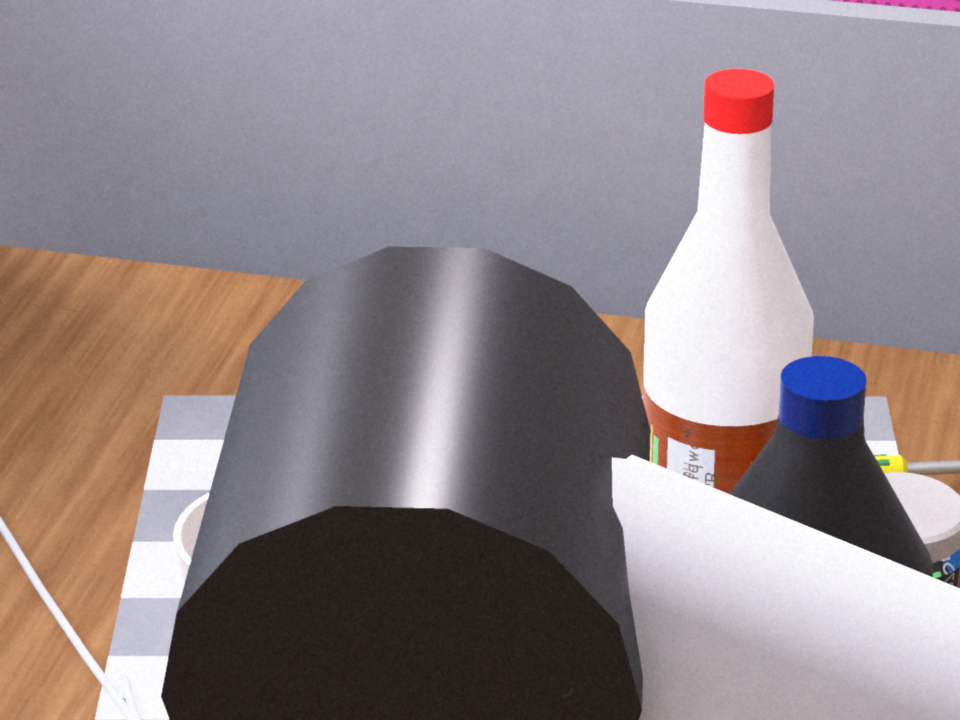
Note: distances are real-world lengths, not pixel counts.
dist the spot at [732, 210] to the spot at [47, 603]? Roughly is fine.
0.4 m
Depth of the spot at [937, 646] from the viewer? Roughly is fine.
0.6 m
Between the spot at [937, 646] and the spot at [290, 155], how far is it? Roughly is fine.
1.2 m
Does the spot at [530, 362] lie beyond 0.27 m of the camera? (yes/no)
yes
How far back from the lens is the spot at [713, 475]? Roughly is fine.
1.3 m
How far is the spot at [713, 475] located from the spot at [530, 362]? Roughly is fine.
0.6 m
depth from camera for the spot at [732, 210]
Roughly is fine.
1.2 m
